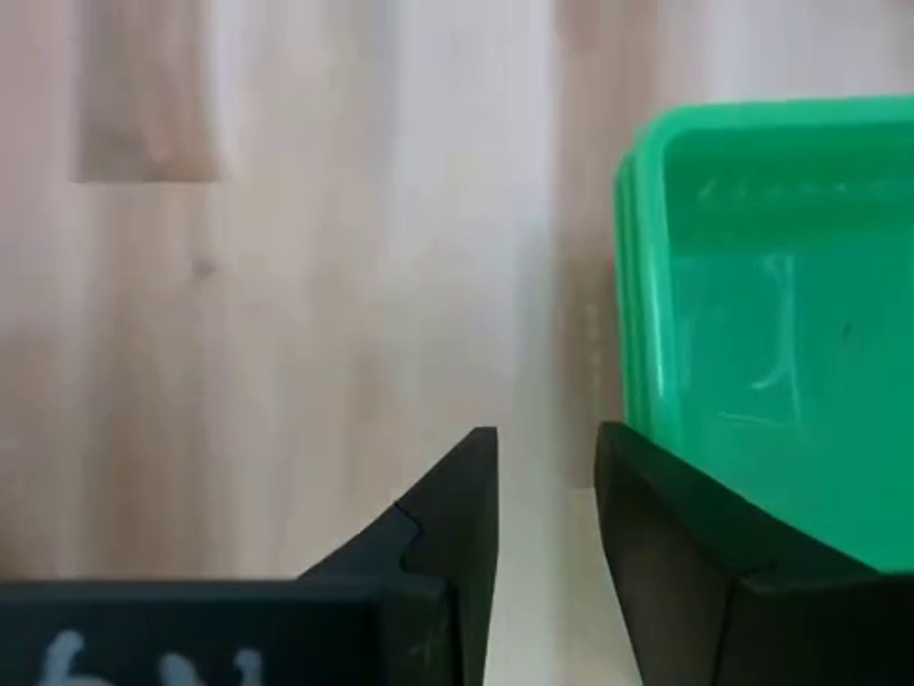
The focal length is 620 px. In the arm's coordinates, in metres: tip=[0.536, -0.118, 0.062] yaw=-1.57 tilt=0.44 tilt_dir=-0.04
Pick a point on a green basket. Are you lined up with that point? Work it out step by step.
Green basket: pixel (855, 231)
Going straight down, the gripper lands at: (518, 429)
Gap right in the picture ≈ 0.088 m
Gap up in the picture ≈ 0.053 m
Picture right, in the arm's axes = (cos(yaw), sin(yaw)) = (cos(-1.57), sin(-1.57)) = (0.001, -1.000)
Picture up, in the arm's axes = (-sin(yaw), cos(yaw)) = (1.000, 0.001)
Move = gap right × picture right + gap up × picture up = 0.088 × (0.001, -1.000) + 0.053 × (1.000, 0.001) = (0.053, -0.088) m
Target = tip + move = (0.536, -0.118) + (0.053, -0.088) = (0.589, -0.206) m
Distance to move = √(0.053² + (-0.088)²) = 0.103 m
Lined up (within 0.02 m)? 0.103 ≥ 0.02, so no
